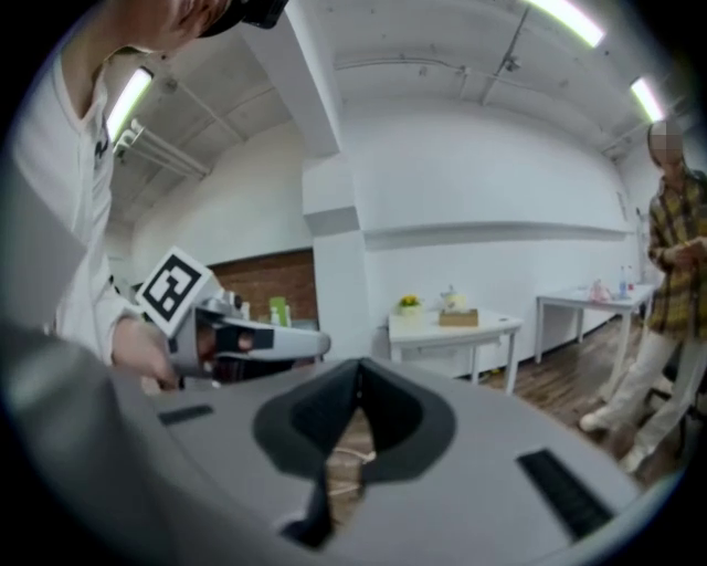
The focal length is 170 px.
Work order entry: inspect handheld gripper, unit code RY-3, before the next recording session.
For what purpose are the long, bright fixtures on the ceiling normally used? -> Lighting the room
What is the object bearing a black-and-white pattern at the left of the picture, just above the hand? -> It is a square fiducial marker mounted on a handheld device.
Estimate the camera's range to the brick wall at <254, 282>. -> 1.62m
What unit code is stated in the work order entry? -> RY-3
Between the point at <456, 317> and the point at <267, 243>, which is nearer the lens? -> The point at <456, 317>
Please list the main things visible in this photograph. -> Two people, grippers, white tables, yellow flowers, ceiling lights
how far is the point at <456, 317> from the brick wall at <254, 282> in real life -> 1.84m
